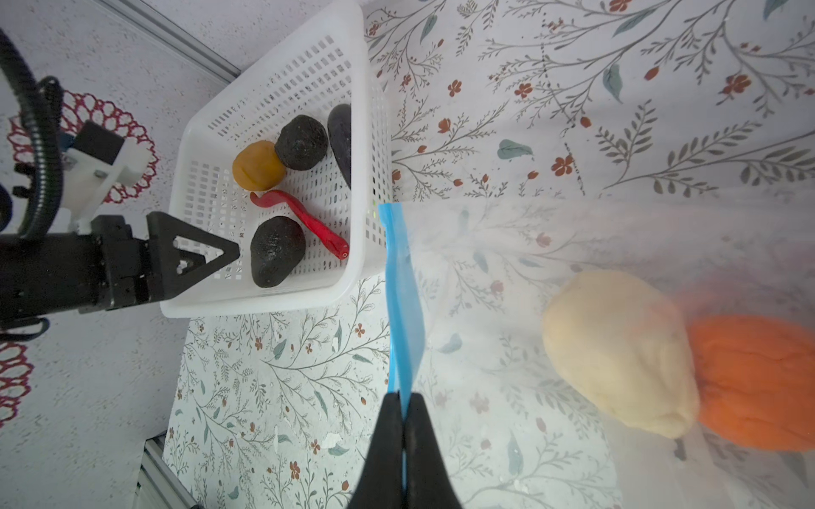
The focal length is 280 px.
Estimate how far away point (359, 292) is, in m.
0.332
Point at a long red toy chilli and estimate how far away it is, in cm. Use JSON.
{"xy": [276, 197], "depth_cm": 41.0}
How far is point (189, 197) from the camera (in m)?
0.411
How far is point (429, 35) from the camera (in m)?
0.335
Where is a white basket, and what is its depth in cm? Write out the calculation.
Location: (312, 75)
Edge pixels: (267, 53), (279, 310)
Apparent size = √((279 − 267)² + (310 − 53)²) = 257 px
Actual size ≈ 26.7 cm
Depth = focal length × actual size / apparent size = 280 × 26.7 / 257 = 29.1 cm
